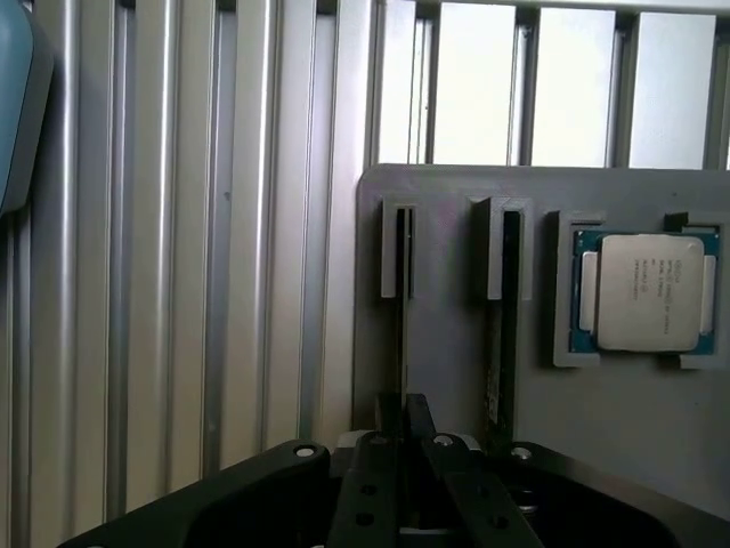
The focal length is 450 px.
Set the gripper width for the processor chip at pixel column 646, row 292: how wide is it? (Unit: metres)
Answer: 0.038
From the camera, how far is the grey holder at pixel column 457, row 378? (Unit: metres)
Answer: 0.176
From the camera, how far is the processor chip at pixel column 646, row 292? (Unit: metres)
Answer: 0.159
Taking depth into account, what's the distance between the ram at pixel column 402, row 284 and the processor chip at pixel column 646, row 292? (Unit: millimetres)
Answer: 88
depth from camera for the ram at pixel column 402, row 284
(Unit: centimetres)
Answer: 15.3
